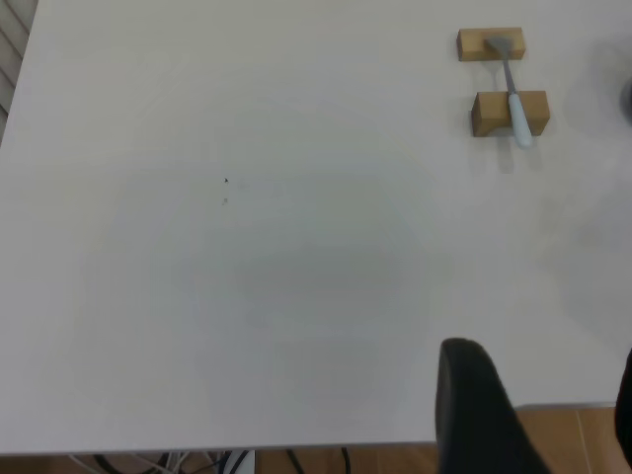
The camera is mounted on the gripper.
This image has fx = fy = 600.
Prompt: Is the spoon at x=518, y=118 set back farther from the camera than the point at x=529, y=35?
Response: no

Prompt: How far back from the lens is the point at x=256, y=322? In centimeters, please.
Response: 49.3

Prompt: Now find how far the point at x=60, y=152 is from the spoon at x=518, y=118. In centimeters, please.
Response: 41.6

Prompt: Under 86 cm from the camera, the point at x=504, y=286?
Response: yes

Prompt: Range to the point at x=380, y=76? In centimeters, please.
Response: 59.5

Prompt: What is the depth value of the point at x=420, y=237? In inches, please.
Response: 20.5

